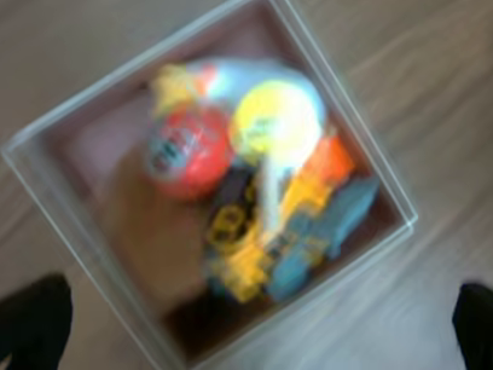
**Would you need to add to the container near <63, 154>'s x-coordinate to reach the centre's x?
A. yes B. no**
A. yes

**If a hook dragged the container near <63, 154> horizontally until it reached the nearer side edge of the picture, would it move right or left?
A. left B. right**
A. left

